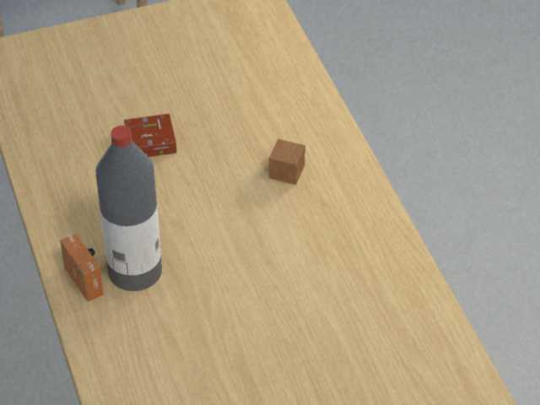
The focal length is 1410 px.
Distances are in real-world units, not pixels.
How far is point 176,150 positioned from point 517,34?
1857 millimetres

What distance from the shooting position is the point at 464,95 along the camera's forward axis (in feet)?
12.709

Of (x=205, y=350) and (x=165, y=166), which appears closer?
(x=205, y=350)

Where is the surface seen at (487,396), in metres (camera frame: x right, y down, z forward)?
(0.327, 0.291, 2.119)

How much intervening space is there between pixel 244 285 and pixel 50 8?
2076 mm

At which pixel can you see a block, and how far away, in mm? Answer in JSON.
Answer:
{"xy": [287, 161], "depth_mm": 2386}

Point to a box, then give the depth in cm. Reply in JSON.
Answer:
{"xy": [153, 134], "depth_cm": 246.1}

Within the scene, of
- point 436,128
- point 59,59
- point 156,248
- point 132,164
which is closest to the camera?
point 132,164

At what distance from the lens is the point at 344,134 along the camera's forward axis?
250.3 centimetres

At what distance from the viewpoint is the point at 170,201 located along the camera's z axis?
2.390m

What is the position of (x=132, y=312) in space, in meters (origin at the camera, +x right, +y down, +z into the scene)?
(-0.217, 0.174, 2.225)

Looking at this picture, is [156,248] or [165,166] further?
[165,166]

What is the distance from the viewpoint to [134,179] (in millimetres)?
2083

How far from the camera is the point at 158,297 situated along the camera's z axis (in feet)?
7.371

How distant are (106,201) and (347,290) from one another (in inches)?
16.57

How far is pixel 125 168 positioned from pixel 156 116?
0.430 m

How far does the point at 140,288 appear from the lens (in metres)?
2.254

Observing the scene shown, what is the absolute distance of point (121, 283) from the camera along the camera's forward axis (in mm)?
2249

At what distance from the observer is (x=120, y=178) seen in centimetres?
207.9
